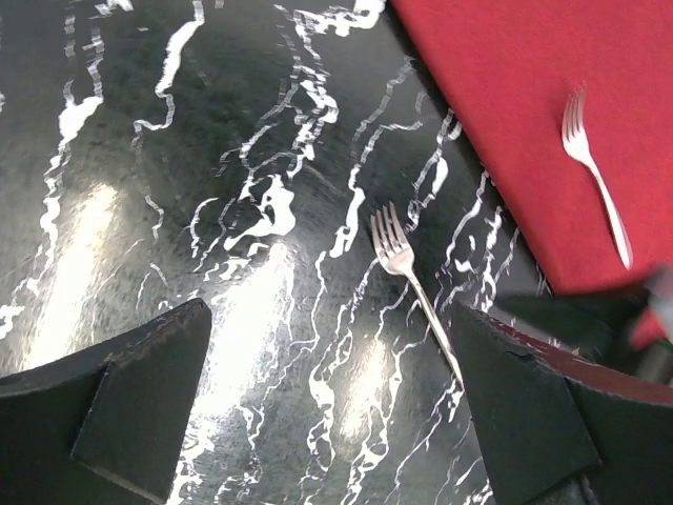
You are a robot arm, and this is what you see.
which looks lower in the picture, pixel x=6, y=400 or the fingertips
pixel x=6, y=400
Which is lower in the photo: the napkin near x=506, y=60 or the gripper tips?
the gripper tips
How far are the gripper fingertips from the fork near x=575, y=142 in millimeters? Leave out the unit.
314
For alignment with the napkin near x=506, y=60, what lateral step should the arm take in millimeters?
130 to the right
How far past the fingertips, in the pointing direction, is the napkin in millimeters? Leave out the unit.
236
